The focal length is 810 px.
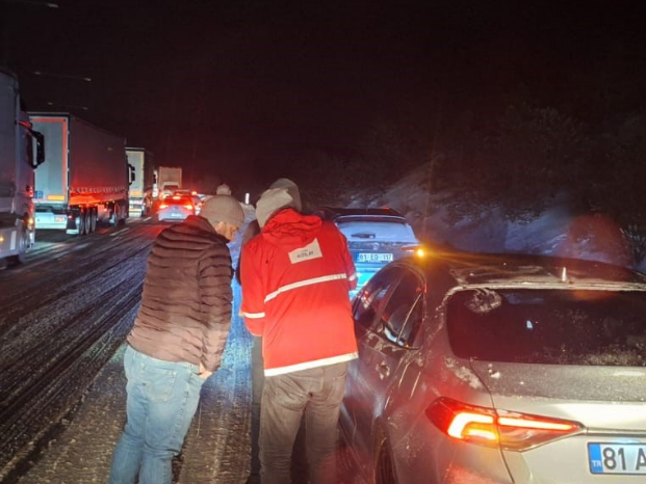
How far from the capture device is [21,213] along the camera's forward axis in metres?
17.7

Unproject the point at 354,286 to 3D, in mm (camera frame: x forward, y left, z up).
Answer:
(4373, -161, -234)

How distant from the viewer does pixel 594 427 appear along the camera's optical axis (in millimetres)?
3200

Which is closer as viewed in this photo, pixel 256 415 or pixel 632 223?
pixel 256 415

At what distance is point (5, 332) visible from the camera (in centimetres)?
980

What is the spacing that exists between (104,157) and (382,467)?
95.2 feet

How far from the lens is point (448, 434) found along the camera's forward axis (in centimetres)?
331

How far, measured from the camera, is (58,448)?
5666mm

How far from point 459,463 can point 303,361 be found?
0.93 m

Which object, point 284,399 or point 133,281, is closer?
point 284,399

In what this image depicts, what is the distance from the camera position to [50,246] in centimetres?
2324

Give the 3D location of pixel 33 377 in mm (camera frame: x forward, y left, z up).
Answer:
(7679, 2797, -1312)

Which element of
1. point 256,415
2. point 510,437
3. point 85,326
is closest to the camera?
point 510,437

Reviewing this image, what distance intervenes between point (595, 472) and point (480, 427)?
0.44 meters

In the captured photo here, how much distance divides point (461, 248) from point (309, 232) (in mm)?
20605

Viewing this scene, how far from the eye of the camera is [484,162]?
84.1 feet

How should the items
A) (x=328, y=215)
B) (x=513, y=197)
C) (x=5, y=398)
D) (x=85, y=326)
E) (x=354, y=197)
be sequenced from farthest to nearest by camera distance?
(x=354, y=197) → (x=513, y=197) → (x=328, y=215) → (x=85, y=326) → (x=5, y=398)

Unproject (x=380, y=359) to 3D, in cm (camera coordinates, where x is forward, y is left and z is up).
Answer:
(448, -30, -64)

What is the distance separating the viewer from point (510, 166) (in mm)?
24049

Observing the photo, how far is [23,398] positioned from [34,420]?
0.70 m

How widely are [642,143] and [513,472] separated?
609 inches

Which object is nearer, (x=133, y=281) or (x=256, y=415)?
(x=256, y=415)

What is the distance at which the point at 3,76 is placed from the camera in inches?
629
